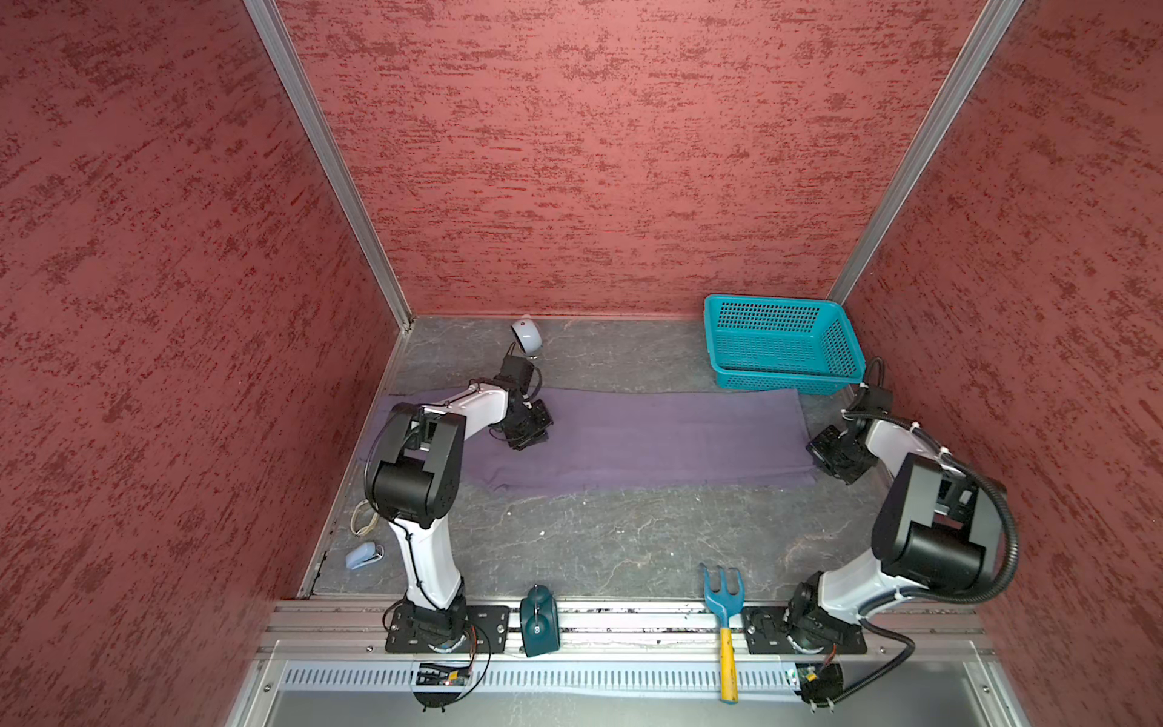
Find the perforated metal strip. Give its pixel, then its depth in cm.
(369, 677), 71.5 cm
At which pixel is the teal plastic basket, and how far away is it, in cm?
(801, 346), 117.9 cm
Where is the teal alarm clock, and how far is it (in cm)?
(539, 614), 70.2 cm
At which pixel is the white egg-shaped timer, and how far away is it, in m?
(526, 331), 1.095 m
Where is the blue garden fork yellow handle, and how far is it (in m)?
(725, 603), 0.765 m
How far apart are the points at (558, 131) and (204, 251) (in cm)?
61.7
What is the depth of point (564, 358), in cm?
115.4
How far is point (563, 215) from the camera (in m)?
1.014
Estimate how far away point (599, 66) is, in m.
0.781
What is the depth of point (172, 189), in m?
0.580
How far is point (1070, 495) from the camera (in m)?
0.623
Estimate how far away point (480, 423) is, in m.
0.657
